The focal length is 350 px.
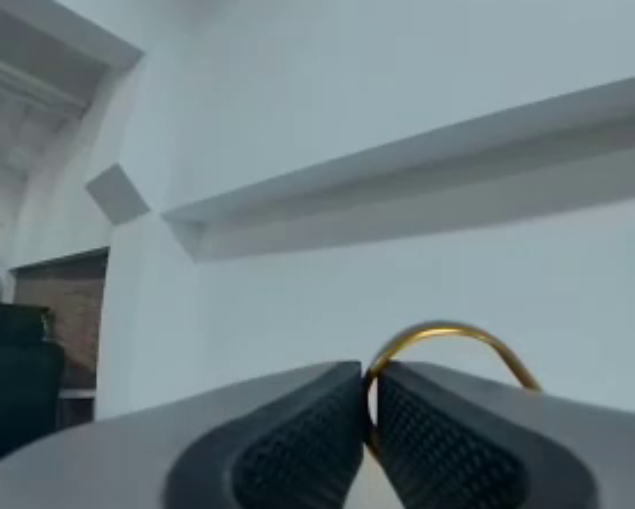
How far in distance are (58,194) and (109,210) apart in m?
2.026

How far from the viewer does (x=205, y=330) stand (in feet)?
3.801

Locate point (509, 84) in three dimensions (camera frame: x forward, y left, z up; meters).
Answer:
(0.462, -0.311, 0.269)

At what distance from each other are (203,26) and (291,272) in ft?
3.795

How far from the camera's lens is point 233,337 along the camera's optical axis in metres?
1.058

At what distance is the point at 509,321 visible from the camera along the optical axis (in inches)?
22.42

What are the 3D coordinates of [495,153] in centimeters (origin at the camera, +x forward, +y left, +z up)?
(60.4, -35.0, 19.2)

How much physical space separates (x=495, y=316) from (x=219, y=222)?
0.913m

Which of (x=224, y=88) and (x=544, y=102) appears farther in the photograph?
(x=224, y=88)

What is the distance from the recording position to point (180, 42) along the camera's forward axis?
1261 millimetres

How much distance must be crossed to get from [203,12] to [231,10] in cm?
29.5

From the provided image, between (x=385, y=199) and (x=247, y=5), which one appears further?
(x=247, y=5)

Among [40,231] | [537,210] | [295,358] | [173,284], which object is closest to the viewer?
[537,210]

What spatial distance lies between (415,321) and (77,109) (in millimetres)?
3480

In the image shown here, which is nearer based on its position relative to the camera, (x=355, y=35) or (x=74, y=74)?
(x=355, y=35)

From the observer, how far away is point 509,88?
0.461 meters

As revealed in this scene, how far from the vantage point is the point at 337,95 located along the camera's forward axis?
70.6cm

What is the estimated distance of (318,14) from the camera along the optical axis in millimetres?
803

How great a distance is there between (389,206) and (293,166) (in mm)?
234

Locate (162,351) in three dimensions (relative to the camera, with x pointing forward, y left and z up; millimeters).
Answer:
(1129, 510, -327)

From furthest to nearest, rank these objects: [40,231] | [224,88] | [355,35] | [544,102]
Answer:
[40,231]
[224,88]
[355,35]
[544,102]

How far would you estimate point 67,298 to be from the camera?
7.873ft

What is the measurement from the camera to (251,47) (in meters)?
0.982
